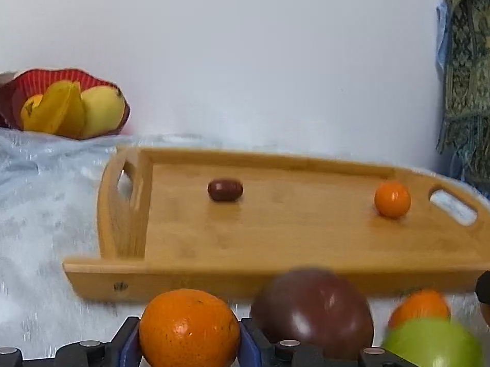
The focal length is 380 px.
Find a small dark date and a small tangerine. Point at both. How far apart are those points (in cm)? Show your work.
Small dark date: pixel (225, 190), depth ≈ 33.3 cm
Small tangerine: pixel (393, 200), depth ≈ 32.4 cm
Offset in the image plane ≈ 15.9 cm
Depth offset = 33.3 - 32.4 = 0.9 cm
Total distance = √(offset in the image plane² + depth offset²) = √(15.9² + 0.9²) = 15.9 cm
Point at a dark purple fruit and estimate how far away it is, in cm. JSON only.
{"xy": [313, 316], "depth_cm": 16.4}
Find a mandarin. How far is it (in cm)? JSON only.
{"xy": [189, 336], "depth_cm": 12.8}
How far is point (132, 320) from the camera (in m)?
0.14
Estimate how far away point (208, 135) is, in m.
0.76
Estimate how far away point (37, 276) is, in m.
0.24
